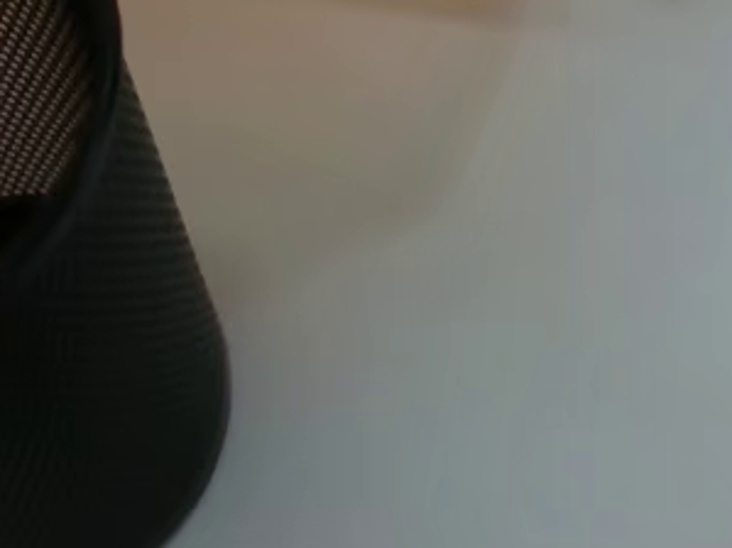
What's the distance to the surface at (618, 385) from the camera position?
Looks like 26.6 centimeters.
What's the distance to the surface at (601, 402) from the camera position?
Looks like 26.5 centimeters.
What's the distance to the surface at (204, 125) from the camera position?
Looks like 29.6 centimeters.
What's the distance to the surface at (564, 145) from the camera position?
Looks like 28.9 centimeters.
